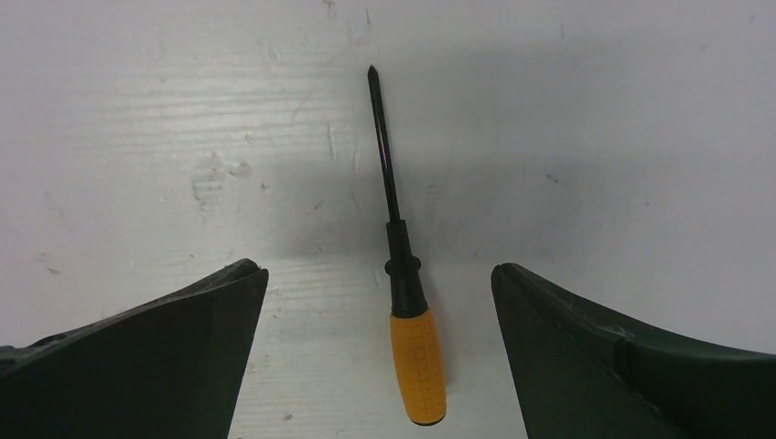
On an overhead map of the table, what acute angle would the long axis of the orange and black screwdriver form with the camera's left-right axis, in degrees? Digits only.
83
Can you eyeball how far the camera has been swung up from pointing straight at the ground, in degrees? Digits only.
15
